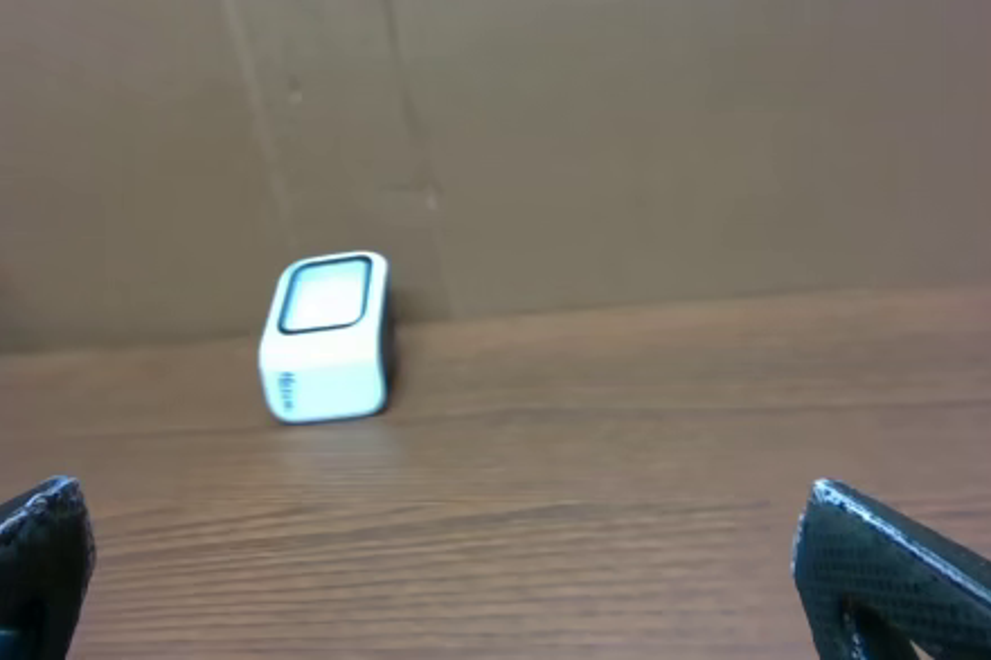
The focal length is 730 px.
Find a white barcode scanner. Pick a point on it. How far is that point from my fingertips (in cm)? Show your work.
Where the fingertips would meet: pixel (437, 520), depth ≈ 9.5 cm
White barcode scanner: pixel (327, 325), depth ≈ 55.1 cm
Forward = object depth − fingertip depth = 55.1 − 9.5 = 45.6 cm
Right of the fingertips ≈ -8.4 cm
Down from the fingertips ≈ 2.1 cm
Total distance = √(forward² + right² + down²) = √(45.6² + (-8.4)² + 2.1²) = 46.4 cm
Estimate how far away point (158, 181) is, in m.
0.687
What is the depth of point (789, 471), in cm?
40.8
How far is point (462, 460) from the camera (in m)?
0.476
